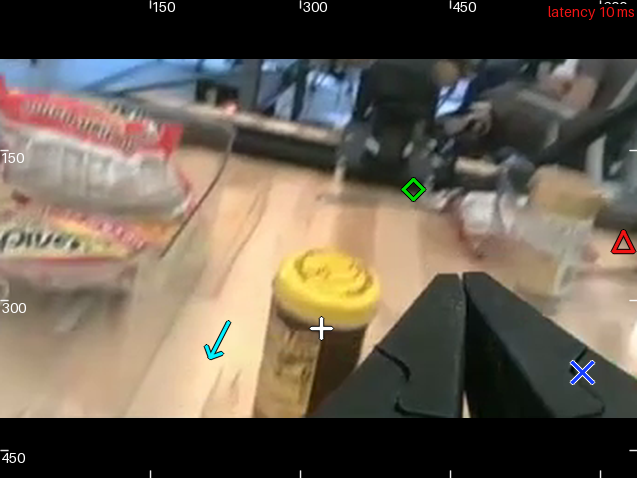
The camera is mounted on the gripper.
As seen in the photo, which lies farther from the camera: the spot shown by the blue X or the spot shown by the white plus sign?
the spot shown by the white plus sign
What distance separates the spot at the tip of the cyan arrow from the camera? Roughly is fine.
40 cm
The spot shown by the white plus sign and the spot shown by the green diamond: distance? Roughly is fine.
49 cm
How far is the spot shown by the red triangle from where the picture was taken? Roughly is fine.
70 cm
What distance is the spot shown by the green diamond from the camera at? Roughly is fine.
74 cm
